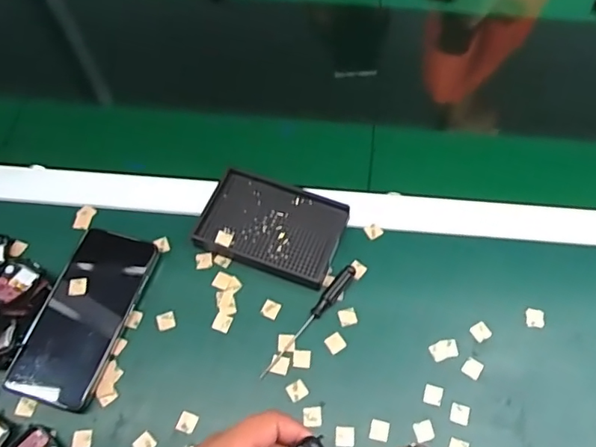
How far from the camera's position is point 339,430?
0.452 m

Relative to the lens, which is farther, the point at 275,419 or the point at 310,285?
the point at 310,285

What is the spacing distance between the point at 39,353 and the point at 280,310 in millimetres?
218

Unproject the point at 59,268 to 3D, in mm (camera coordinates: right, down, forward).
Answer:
(-224, 43, 514)

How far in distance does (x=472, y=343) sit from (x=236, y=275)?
0.771ft

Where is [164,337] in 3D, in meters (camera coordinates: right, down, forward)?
(-0.124, 0.107, 0.502)

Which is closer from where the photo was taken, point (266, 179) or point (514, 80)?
point (266, 179)

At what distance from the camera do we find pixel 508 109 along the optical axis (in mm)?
1603

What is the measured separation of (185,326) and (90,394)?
0.097 m

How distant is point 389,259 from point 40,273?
333 mm

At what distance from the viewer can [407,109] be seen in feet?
5.405

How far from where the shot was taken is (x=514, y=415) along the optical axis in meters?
0.451

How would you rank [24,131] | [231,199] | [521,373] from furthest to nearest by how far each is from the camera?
[24,131]
[231,199]
[521,373]

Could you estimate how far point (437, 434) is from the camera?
1.468 feet

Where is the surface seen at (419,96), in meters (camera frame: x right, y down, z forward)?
(0.384, -0.401, 1.639)

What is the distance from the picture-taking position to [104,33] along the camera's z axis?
1.032m

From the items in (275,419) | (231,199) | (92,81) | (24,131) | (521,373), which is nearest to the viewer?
(275,419)

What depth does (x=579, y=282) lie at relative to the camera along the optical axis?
0.500 m

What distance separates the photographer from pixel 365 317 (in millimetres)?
499

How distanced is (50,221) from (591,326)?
0.548 metres

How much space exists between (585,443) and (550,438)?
3.0cm

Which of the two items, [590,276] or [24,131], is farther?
[24,131]

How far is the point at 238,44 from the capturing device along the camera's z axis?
96.1cm
